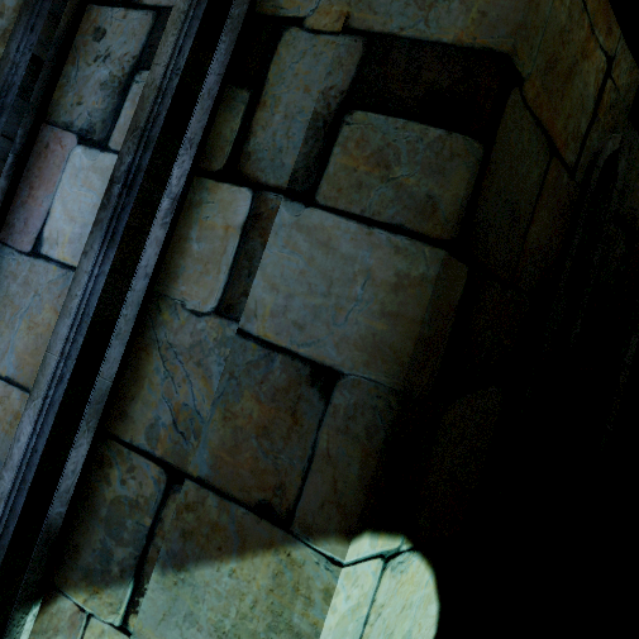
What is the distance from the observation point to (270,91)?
1.65 metres

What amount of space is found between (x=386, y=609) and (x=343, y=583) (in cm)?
41

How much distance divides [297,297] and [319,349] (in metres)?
0.22

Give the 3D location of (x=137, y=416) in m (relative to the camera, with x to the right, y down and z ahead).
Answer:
(-0.75, 0.39, 1.71)

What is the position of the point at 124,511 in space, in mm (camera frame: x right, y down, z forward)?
(-780, 762, 1690)

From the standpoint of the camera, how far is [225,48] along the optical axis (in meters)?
1.67

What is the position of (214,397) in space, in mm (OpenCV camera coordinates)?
(-412, 302, 1617)

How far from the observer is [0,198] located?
1.96 metres

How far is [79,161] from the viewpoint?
1902 mm

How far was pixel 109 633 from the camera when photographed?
1668mm

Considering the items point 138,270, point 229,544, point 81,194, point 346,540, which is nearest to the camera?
point 346,540

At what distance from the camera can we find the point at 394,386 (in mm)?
1455

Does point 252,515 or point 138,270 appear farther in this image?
point 138,270

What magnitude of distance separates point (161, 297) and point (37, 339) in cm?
67

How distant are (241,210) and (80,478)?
1282mm

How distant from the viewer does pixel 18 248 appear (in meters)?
1.96

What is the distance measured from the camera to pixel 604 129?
212cm

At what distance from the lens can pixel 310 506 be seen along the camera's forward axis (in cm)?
150

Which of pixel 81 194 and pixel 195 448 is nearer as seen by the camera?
pixel 195 448

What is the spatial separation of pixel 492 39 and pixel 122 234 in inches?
67.4

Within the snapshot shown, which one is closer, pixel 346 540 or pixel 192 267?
pixel 346 540

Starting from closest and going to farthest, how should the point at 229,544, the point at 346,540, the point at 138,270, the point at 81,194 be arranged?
the point at 346,540 < the point at 229,544 < the point at 138,270 < the point at 81,194

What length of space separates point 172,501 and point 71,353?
31.0 inches
